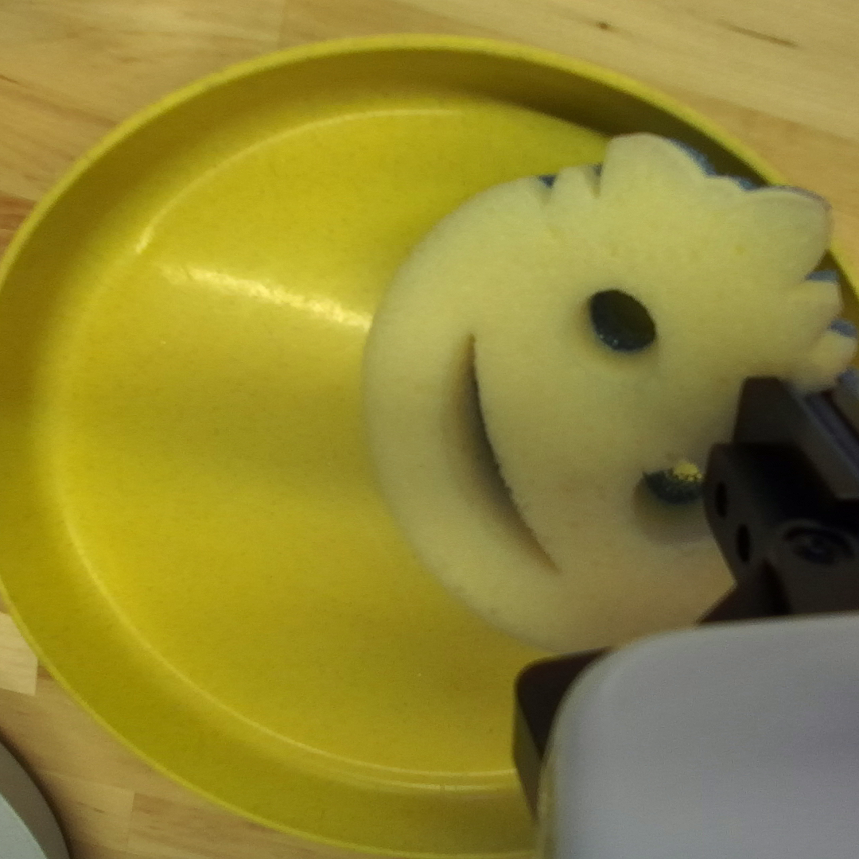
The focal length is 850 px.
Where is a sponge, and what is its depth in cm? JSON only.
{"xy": [572, 383], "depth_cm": 16.7}
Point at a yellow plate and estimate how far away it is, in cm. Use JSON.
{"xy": [198, 462], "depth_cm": 24.6}
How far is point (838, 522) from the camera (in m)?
0.118
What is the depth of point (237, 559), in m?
0.260
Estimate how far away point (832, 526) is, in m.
0.117
